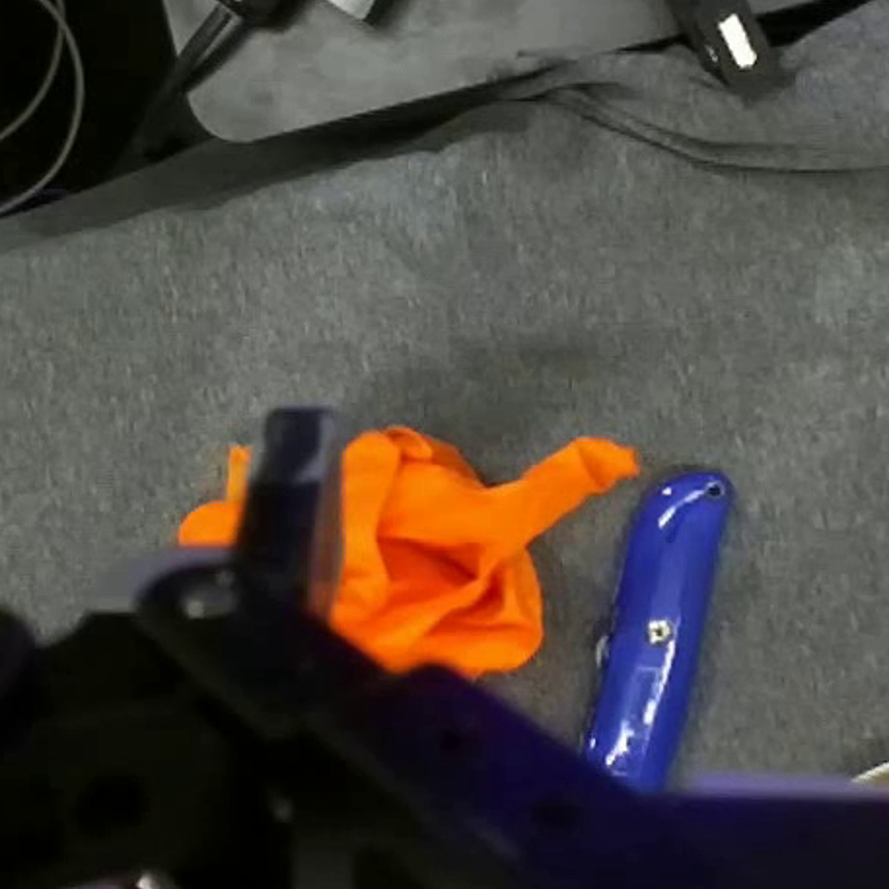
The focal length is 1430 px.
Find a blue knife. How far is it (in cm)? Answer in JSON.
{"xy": [662, 621], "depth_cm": 51.6}
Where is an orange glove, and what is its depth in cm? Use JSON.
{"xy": [442, 553], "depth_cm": 47.7}
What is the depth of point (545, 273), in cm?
52.2
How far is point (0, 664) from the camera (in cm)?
10.6
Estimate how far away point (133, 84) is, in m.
1.319
